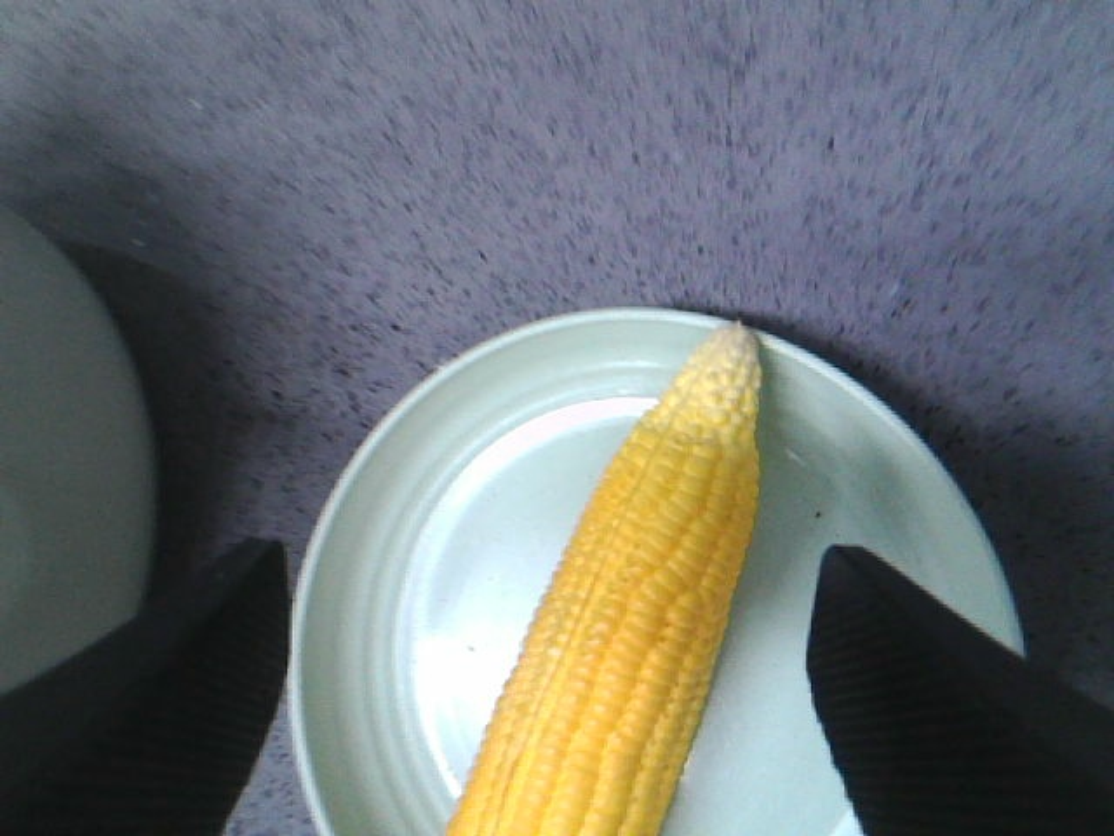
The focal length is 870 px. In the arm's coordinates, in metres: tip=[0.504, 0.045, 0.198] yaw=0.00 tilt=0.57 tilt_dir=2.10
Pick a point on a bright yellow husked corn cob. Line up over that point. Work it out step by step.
Bright yellow husked corn cob: at (589, 732)
Spot straight below the gripper: (673, 559)
Gap right in the image ≈ -0.020 m
Gap up in the image ≈ -0.042 m
Image right, in the arm's axes = (cos(yaw), sin(yaw)) = (cos(0.00), sin(0.00)) = (1.000, 0.000)
Image up, in the arm's axes = (-sin(yaw), cos(yaw)) = (0.000, 1.000)
Move = gap right * image right + gap up * image up = -0.020 * (1.000, 0.000) + (-0.042) * (0.000, 1.000) = (-0.020, -0.042) m
Goal = tip + move = (0.504, 0.045) + (-0.020, -0.042) = (0.484, 0.003) m
Distance to move = sqrt((-0.020)^2 + (-0.042)^2) = 0.047 m
Lined up before the move (within 0.02 m)? 0.047 >= 0.02, so no
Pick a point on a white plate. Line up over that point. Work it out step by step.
White plate: at (446, 523)
Spot straight below the gripper: (673, 559)
Gap right in the image ≈ -0.076 m
Gap up in the image ≈ 0.005 m
Image right, in the arm's axes = (cos(yaw), sin(yaw)) = (cos(0.00), sin(0.00)) = (1.000, 0.000)
Image up, in the arm's axes = (-sin(yaw), cos(yaw)) = (0.000, 1.000)
Move = gap right * image right + gap up * image up = -0.076 * (1.000, 0.000) + 0.005 * (0.000, 1.000) = (-0.076, 0.005) m
Goal = tip + move = (0.504, 0.045) + (-0.076, 0.005) = (0.428, 0.050) m
Distance to move = sqrt((-0.076)^2 + 0.005^2) = 0.076 m
Lined up before the move (within 0.02 m)? 0.076 >= 0.02, so no
